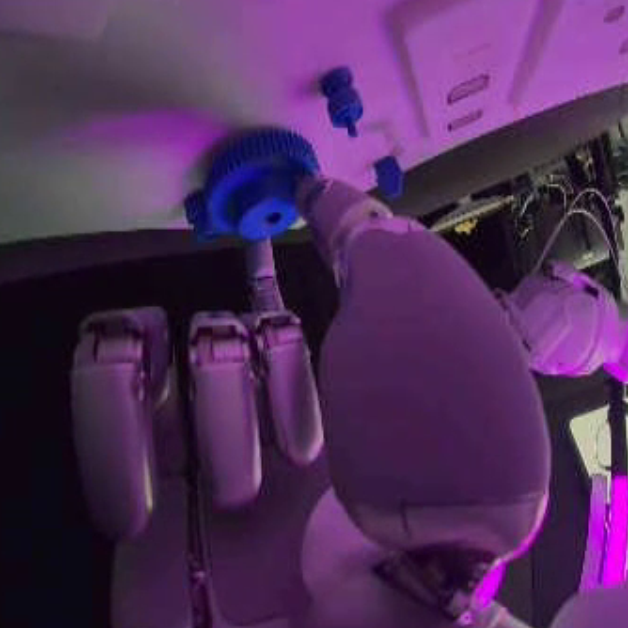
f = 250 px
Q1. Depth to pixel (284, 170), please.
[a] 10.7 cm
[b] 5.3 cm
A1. [a] 10.7 cm

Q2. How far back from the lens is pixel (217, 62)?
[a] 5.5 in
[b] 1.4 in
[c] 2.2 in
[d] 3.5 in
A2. [c] 2.2 in

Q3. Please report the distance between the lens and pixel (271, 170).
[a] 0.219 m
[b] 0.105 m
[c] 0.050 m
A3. [b] 0.105 m

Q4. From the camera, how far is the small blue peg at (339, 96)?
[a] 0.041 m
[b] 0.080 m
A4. [b] 0.080 m

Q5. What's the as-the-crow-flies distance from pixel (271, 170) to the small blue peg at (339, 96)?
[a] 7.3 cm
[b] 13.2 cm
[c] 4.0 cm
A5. [c] 4.0 cm

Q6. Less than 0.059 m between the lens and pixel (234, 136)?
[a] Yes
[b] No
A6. [b] No

